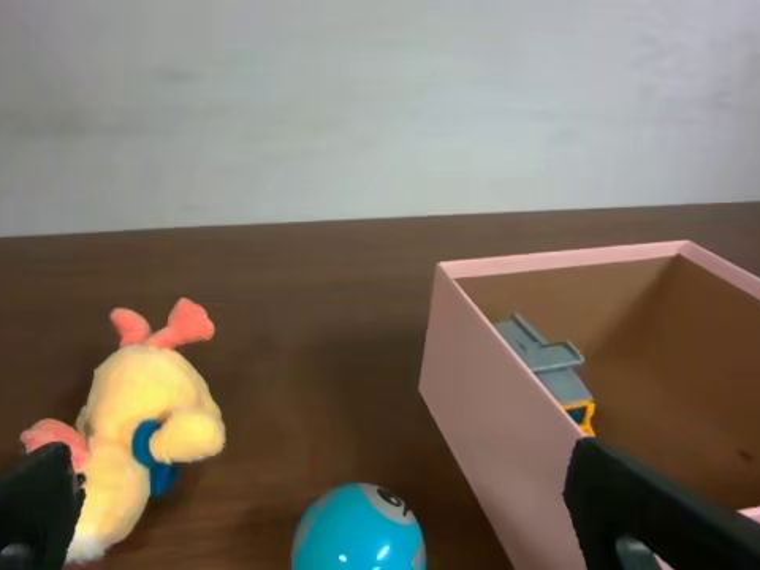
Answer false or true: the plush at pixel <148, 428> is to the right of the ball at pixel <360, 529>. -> False
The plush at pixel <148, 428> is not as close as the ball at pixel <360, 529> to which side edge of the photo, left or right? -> Right
